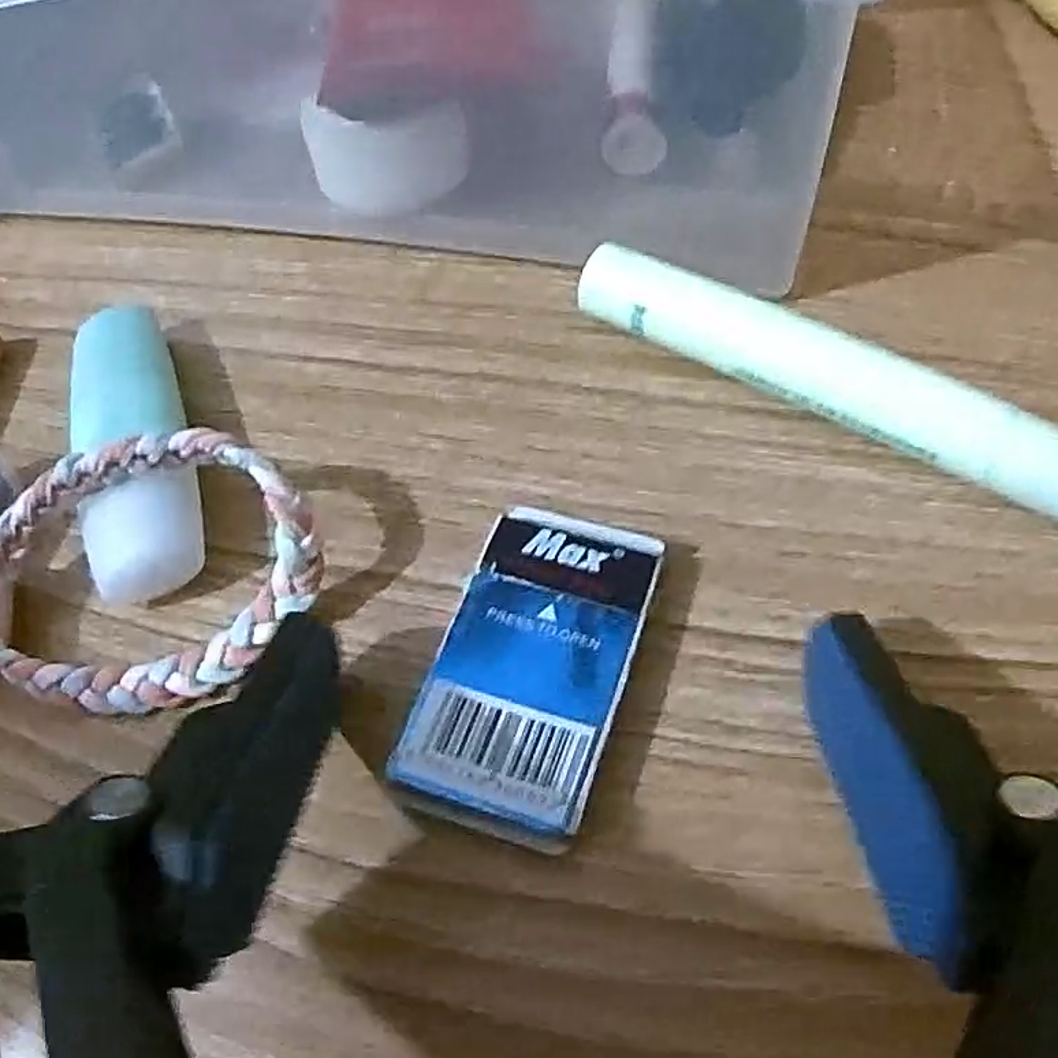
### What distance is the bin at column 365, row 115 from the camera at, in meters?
0.162 m.

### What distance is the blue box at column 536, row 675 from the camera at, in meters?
0.118 m.

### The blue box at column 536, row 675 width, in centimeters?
2.8 cm.

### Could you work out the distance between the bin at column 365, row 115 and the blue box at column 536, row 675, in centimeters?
11.4 cm.

